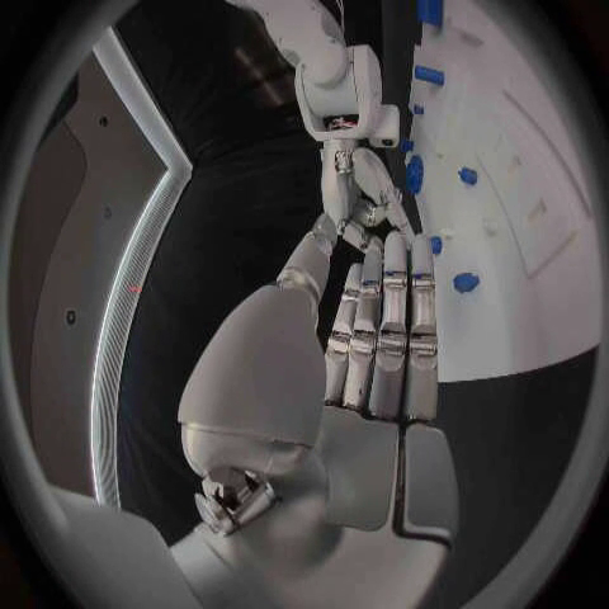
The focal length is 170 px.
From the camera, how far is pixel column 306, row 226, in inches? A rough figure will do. about 32 in
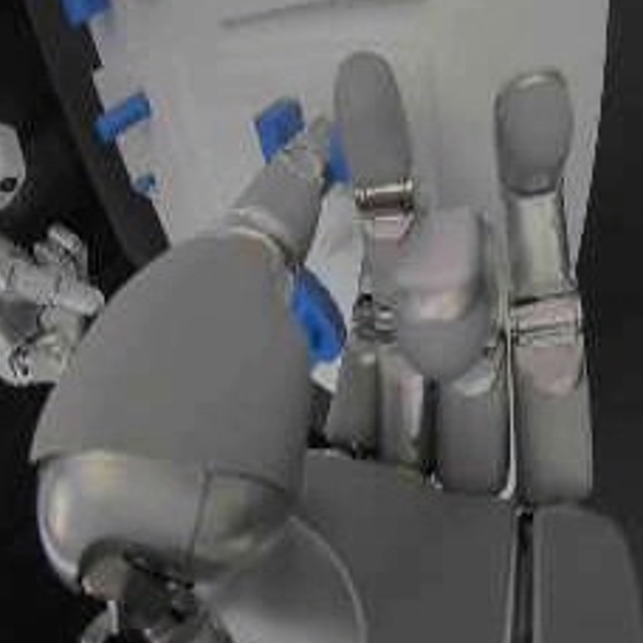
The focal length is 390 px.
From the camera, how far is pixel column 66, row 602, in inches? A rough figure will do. about 25 in
